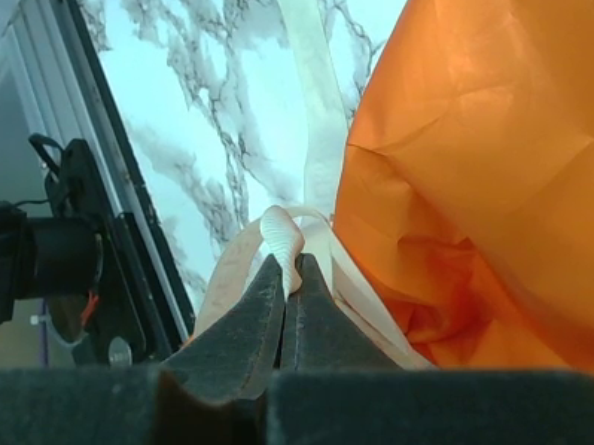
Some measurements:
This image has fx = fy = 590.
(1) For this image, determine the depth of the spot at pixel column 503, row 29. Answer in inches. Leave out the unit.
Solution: 5.2
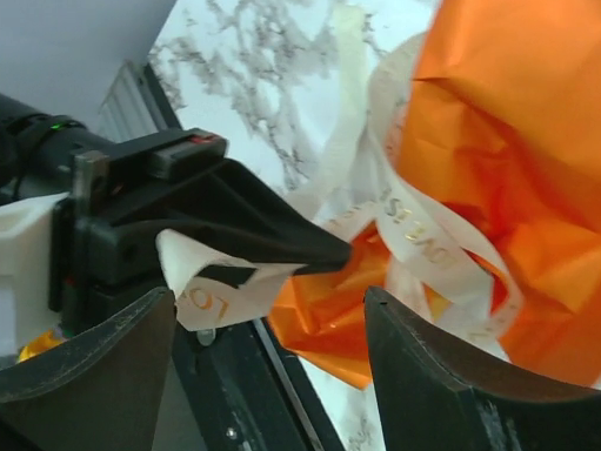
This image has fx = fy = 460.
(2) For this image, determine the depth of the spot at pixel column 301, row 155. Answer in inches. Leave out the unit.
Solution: 15.6
